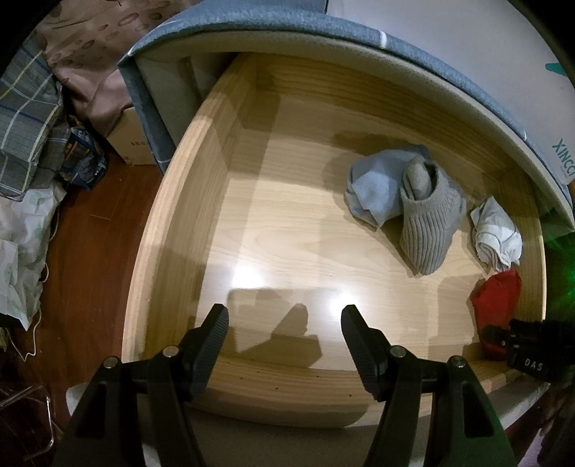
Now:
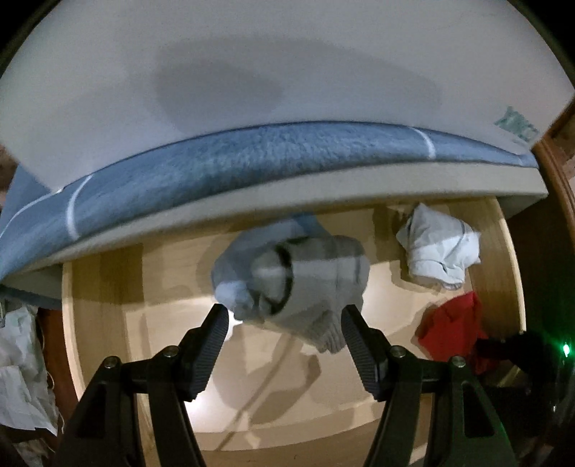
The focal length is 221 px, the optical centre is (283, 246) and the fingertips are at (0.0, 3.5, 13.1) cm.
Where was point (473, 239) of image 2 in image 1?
[519, 240]
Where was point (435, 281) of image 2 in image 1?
[491, 256]
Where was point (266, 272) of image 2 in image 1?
[421, 169]
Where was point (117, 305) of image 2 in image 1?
[226, 168]
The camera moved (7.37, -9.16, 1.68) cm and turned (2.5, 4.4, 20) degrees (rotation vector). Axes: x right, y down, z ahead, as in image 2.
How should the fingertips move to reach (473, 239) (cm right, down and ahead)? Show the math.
Same point in image 1: (519, 240)
Lens distortion: too large to triangulate
Estimated depth ≈ 16.3 cm
Right of the camera ≈ 19.3 cm
Down from the camera ≈ -0.8 cm
Offset = (right, down, depth) - fingertips = (19.3, -0.8, 16.3) - (0.0, 3.5, 13.1) = (19.3, -4.3, 3.2) cm
Is that point where the fingertips would close? no
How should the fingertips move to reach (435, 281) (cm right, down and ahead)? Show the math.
Same point in image 1: (491, 256)
Lens distortion: too large to triangulate
Estimated depth ≈ 16.7 cm
Right of the camera ≈ 14.0 cm
Down from the camera ≈ 3.3 cm
Offset = (right, down, depth) - fingertips = (14.0, 3.3, 16.7) - (0.0, 3.5, 13.1) = (14.0, -0.2, 3.6) cm
Is that point where the fingertips would close? no
